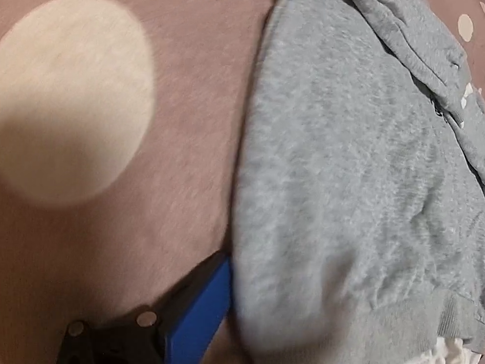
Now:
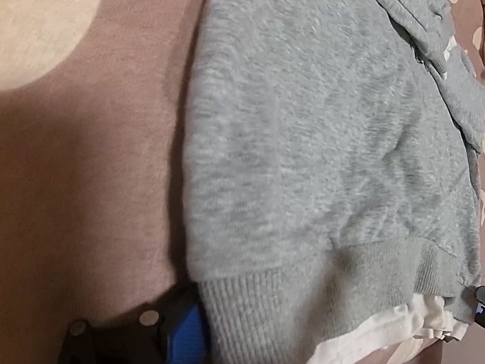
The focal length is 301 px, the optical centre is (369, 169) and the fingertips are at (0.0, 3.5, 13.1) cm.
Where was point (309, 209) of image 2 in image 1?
[350, 278]
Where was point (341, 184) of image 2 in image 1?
[375, 250]
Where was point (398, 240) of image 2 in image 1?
[425, 296]
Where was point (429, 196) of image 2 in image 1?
[452, 253]
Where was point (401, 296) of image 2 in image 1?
[428, 343]
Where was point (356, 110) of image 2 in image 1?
[386, 179]
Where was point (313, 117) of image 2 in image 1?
[353, 196]
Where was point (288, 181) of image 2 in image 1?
[332, 261]
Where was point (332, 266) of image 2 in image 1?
[370, 325]
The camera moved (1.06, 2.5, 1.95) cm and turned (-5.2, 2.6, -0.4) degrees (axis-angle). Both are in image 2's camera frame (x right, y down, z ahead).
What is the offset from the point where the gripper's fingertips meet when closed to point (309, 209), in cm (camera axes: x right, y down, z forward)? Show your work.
Same point in image 1: (350, 278)
Lens distortion: too large to triangulate
Depth by eye ≈ 12.8 cm
Right of the camera = (x - centre x) * depth / focal length = (309 - 369) * 12.8 / 301 = -2.6 cm
Down from the camera = (y - centre y) * depth / focal length = (209 - 169) * 12.8 / 301 = 1.7 cm
From the fingertips = (right, down, depth) - fingertips = (-2.6, 1.7, 12.8) - (0.0, 3.5, 13.1) = (-2.6, -1.8, -0.3) cm
Between the fingers? maybe
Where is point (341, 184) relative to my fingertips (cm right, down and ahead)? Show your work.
Same point in image 1: (375, 250)
Lens distortion: too large to triangulate
Depth by eye ≈ 15.1 cm
Right of the camera = (x - centre x) * depth / focal length = (341 - 369) * 15.1 / 301 = -1.4 cm
Down from the camera = (y - centre y) * depth / focal length = (184 - 169) * 15.1 / 301 = 0.8 cm
From the fingertips = (right, down, depth) - fingertips = (-1.4, 0.8, 15.1) - (0.0, 3.5, 13.1) = (-1.4, -2.7, 2.0) cm
Between the fingers? no
